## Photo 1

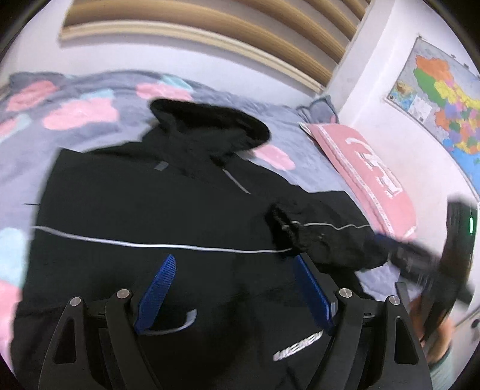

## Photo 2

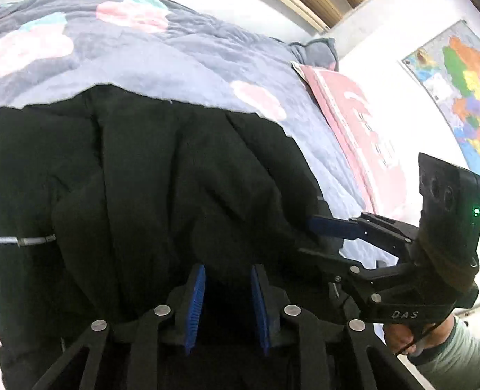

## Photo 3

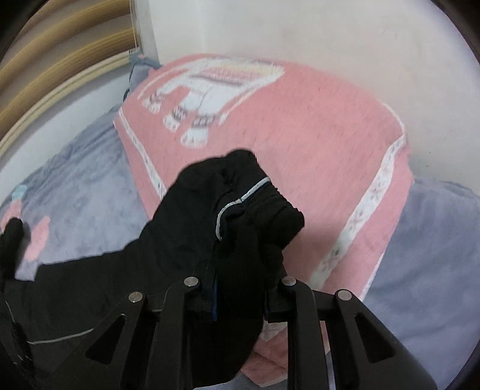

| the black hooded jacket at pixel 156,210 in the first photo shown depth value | 22.6 centimetres |
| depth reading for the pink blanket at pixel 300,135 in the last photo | 16.9 centimetres |
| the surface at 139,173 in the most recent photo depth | 28.6 centimetres |
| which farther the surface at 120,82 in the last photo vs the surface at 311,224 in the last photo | the surface at 120,82 in the last photo |
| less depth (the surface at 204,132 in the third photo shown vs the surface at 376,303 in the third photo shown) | the surface at 376,303 in the third photo shown |
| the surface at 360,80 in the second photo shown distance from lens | 88.5 centimetres |
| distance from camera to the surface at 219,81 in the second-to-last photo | 42.3 centimetres |
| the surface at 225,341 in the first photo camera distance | 14.8 centimetres |
